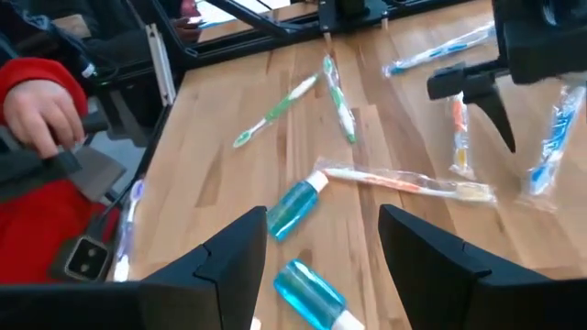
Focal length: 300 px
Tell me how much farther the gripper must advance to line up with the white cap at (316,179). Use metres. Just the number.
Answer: 0.226
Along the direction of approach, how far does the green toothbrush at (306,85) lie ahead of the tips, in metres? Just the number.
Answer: 0.403
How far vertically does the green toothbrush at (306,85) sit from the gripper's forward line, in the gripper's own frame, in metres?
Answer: 0.006 up
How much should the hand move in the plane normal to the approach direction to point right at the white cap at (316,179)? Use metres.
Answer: 0.010 right and 0.083 down
